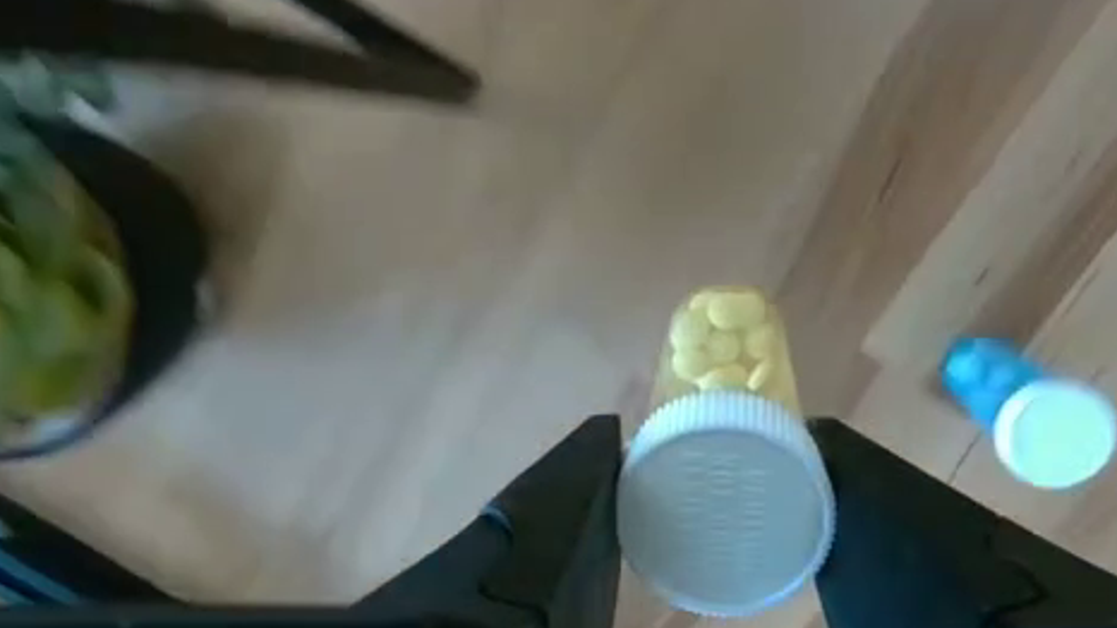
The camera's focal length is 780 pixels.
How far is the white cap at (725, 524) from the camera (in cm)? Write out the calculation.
True size ≈ 2.6 cm
Endpoints: (725, 391), (725, 614)
Apparent size = 614 - 391 = 223 px
Distance = focal length · true size / apparent size = 780 · 2.6 / 223 = 9.1 cm
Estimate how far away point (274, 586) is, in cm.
30.4
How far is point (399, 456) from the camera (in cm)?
28.7
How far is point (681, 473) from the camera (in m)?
0.09
